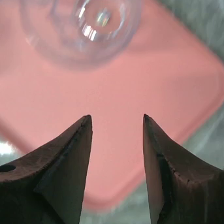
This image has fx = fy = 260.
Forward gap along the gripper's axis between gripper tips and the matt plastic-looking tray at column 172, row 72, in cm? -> About 10.1 centimeters.
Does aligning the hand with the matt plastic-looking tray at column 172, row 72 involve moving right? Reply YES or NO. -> YES
